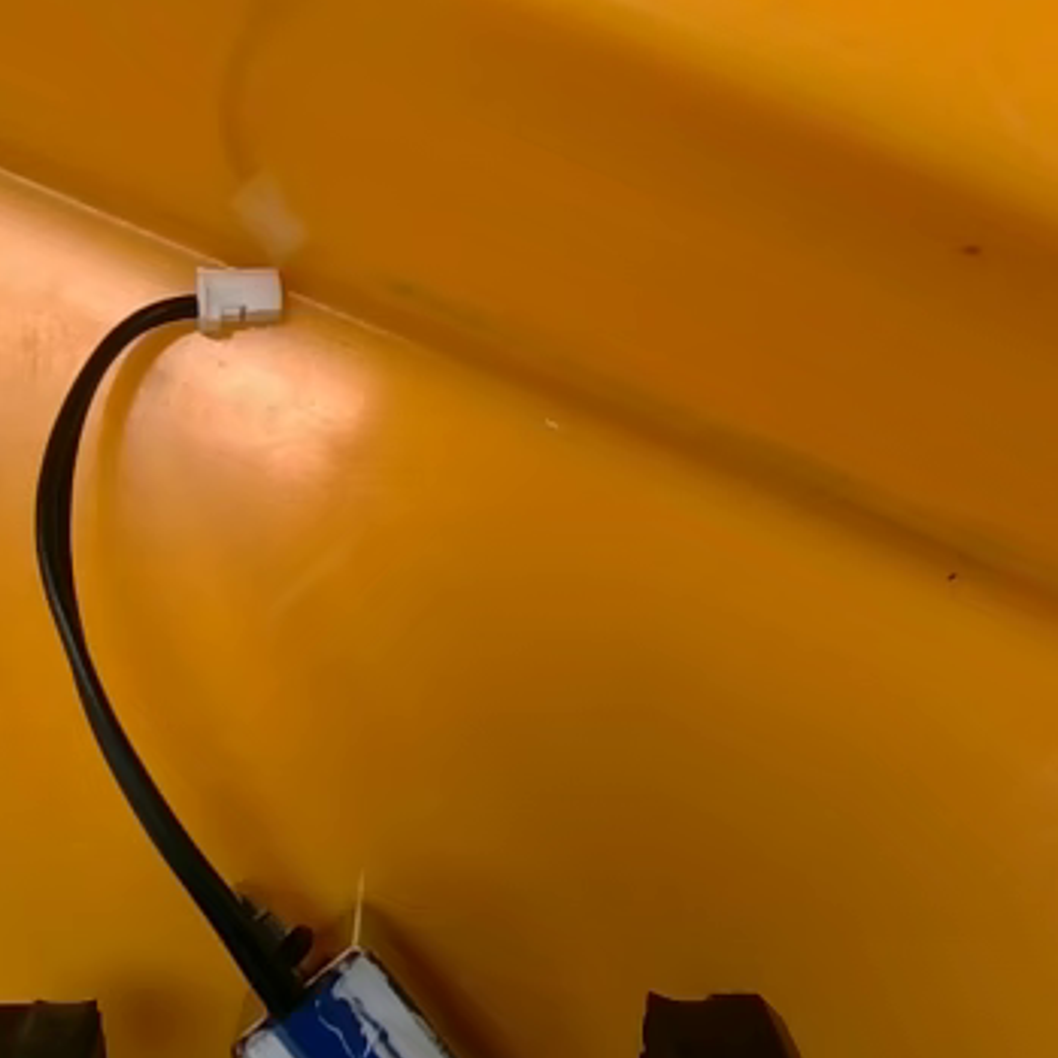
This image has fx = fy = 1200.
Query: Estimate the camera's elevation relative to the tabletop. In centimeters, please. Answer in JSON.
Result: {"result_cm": 12.1}
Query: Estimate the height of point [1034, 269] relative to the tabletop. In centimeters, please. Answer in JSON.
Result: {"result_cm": 6.1}
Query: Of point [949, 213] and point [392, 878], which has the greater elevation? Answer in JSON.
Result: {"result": "point [949, 213]"}
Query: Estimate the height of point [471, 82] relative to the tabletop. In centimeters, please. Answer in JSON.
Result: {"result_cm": 5.6}
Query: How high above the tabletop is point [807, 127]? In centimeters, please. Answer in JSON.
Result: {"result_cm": 6.5}
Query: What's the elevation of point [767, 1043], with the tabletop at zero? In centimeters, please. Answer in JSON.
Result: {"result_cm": 2.4}
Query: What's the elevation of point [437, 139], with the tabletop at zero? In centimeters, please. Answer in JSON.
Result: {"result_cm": 4.7}
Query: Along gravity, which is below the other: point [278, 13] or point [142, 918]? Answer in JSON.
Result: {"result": "point [142, 918]"}
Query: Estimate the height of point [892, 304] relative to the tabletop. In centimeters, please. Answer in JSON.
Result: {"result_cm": 5.0}
